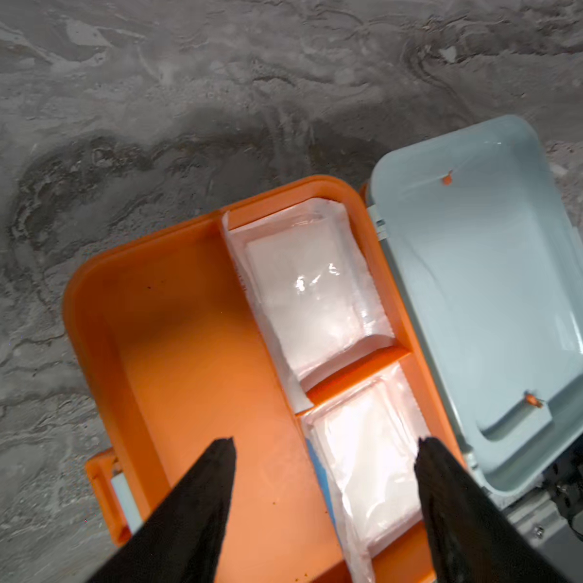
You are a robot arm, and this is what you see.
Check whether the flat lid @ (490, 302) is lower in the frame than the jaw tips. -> no
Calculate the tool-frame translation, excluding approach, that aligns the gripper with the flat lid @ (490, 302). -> 122 mm to the right and 39 mm down
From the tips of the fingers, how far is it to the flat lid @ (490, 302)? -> ~196 mm
